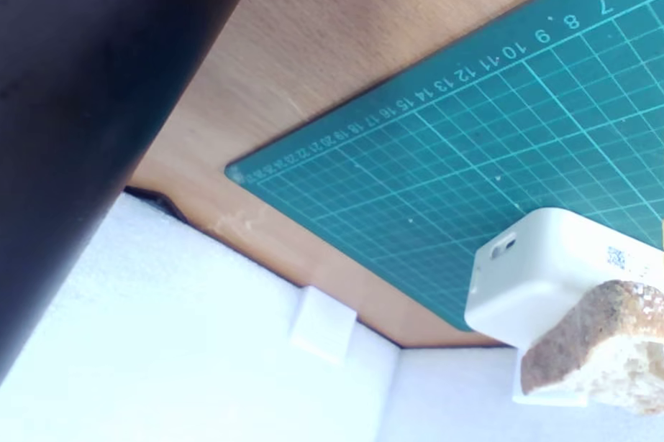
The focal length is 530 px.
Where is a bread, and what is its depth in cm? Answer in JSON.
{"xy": [571, 364], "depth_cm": 32.2}
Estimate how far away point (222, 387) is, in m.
0.534
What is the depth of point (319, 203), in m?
0.441
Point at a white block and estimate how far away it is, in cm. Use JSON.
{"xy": [324, 320], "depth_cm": 62.4}
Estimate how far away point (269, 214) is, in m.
0.490
